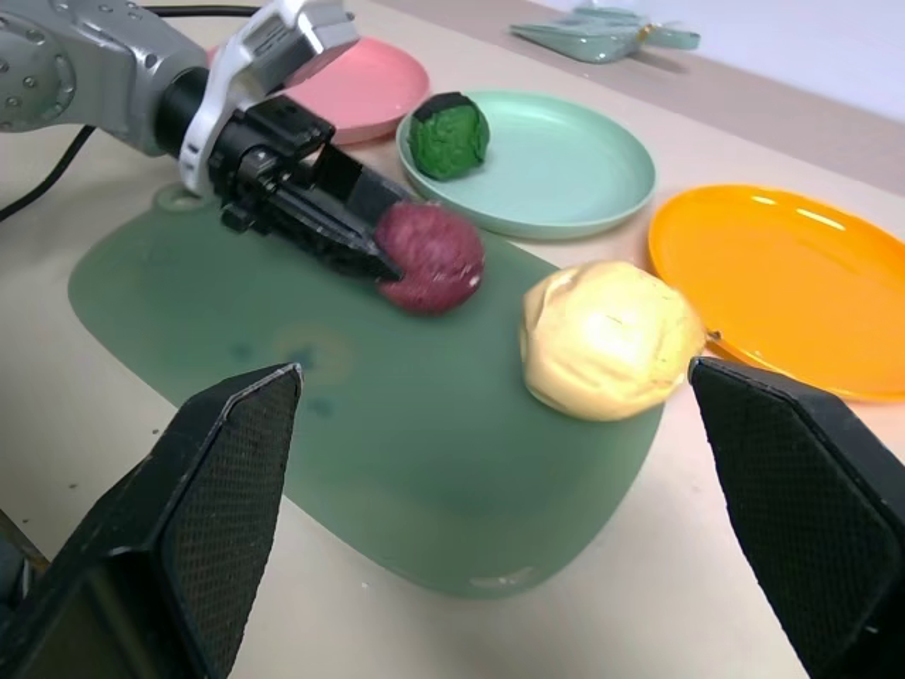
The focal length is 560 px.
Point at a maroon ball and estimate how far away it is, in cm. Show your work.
Pixel: (431, 241)
Opposite edges: (429, 205), (429, 314)
Apparent size = 314 - 205 = 109 px
Actual size ≈ 5.5 cm
Distance from the camera = focal length * actual size / apparent size = 560 * 5.5 / 109 = 28.3 cm
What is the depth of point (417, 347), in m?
0.294
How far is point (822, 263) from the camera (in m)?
0.382
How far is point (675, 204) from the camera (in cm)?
40.0
